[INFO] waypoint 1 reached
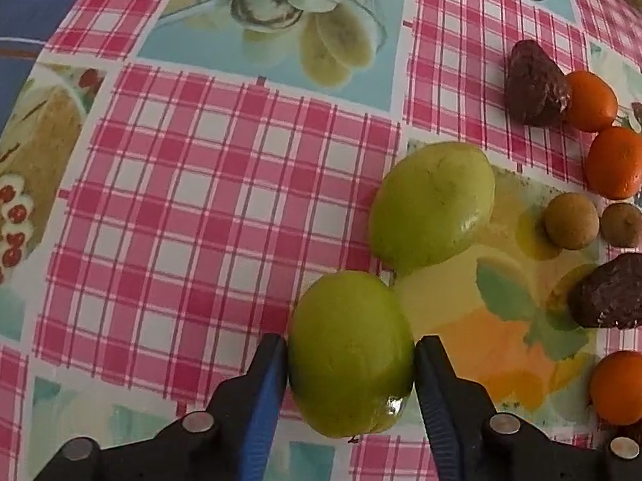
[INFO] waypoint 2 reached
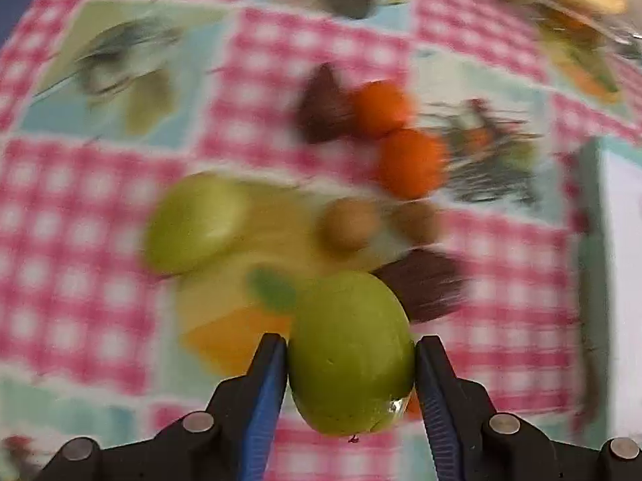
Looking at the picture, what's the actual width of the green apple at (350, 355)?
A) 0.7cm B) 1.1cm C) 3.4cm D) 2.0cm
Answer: C) 3.4cm
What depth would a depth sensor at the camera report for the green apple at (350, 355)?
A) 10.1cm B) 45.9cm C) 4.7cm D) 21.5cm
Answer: A) 10.1cm
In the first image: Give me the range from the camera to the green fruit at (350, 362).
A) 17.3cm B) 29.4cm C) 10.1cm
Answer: C) 10.1cm
